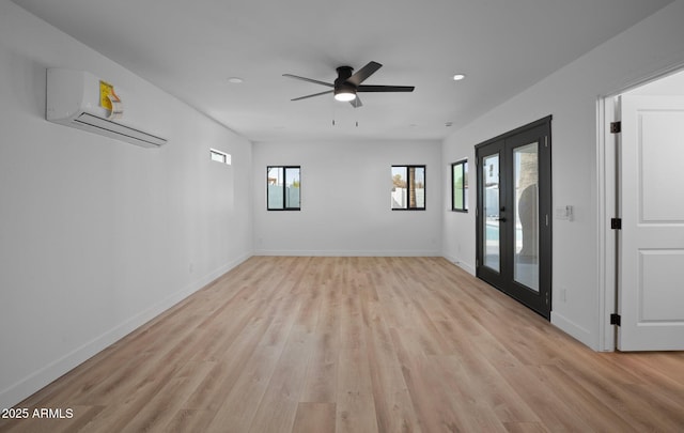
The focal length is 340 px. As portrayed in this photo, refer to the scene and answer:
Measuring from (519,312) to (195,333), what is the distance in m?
3.55

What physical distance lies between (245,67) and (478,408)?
11.4 feet

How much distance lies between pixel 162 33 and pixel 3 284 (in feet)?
6.81

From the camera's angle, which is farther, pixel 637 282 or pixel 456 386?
pixel 637 282

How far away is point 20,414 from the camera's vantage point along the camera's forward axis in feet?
6.72

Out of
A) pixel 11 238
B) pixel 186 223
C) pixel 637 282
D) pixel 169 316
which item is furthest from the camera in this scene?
pixel 186 223

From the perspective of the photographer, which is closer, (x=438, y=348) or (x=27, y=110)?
(x=27, y=110)

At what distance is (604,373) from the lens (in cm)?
251

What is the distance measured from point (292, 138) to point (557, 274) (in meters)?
5.57

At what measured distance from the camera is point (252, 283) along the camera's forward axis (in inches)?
207

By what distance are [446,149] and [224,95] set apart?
4898 millimetres

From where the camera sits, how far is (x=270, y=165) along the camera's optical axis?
7.84 metres

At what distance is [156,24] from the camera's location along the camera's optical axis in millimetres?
2518

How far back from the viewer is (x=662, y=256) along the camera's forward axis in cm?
284

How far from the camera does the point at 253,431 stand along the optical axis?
189cm

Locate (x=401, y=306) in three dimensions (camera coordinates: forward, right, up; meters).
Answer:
(4.14, 0.73, -1.10)

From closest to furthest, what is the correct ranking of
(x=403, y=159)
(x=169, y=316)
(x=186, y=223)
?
(x=169, y=316)
(x=186, y=223)
(x=403, y=159)

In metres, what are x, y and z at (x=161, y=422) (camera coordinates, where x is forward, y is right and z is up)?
(1.96, -1.04, -1.19)

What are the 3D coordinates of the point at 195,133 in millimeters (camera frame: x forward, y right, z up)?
(4883, -2125, 1206)

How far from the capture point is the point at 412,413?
6.70 feet

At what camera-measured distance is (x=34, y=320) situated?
91.0 inches

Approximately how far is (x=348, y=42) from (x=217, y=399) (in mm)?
2853
